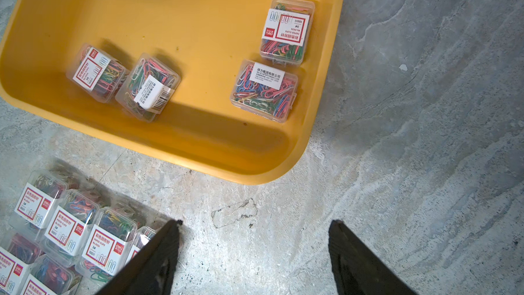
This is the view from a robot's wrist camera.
Prompt: Align with the yellow tray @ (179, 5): left or right? Answer in a sentence.
Response: To center on the yellow tray, the arm must translate left.

Prompt: How much farther forward along the approach axis is the yellow tray than the fingertips (m)? Answer in a sentence.
Response: Only counting the approach direction, the yellow tray is forward of the fingertip plane by 0.251m.

